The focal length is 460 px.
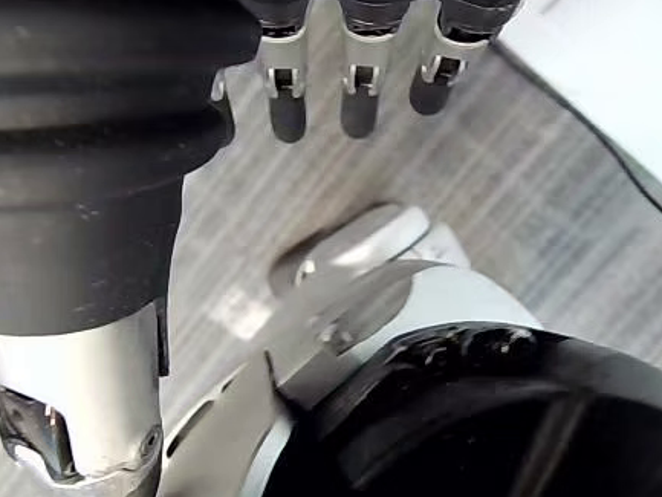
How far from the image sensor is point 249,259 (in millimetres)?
661

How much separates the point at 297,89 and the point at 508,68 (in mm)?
565

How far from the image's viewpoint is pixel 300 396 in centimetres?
10.4

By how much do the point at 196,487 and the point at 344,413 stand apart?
0.109ft

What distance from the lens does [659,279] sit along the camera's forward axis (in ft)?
2.282

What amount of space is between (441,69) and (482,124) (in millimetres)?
530

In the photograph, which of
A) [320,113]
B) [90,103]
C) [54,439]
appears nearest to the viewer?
[90,103]

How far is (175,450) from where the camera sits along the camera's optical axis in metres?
0.111

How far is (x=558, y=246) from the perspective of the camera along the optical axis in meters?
0.684

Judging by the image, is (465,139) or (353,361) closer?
(353,361)

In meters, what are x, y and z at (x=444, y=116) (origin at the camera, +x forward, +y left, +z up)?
(0.654, -0.159, 0.186)

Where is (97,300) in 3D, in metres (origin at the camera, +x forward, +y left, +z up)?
(0.054, 0.028, -0.006)

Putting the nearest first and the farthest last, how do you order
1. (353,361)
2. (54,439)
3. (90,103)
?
1. (90,103)
2. (54,439)
3. (353,361)

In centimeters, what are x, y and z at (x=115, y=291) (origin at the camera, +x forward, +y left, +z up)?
(5.5, 2.6, -0.5)

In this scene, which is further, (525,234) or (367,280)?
(525,234)

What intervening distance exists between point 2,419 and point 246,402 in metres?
0.053

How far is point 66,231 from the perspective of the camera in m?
0.047

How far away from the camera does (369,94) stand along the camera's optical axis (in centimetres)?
18.6

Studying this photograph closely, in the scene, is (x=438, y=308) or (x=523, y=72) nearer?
(x=438, y=308)

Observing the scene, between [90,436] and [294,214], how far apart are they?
597 mm

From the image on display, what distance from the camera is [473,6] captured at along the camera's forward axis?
0.115 m

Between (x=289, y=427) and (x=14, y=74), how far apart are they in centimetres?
8.1

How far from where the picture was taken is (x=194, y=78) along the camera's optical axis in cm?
4.9
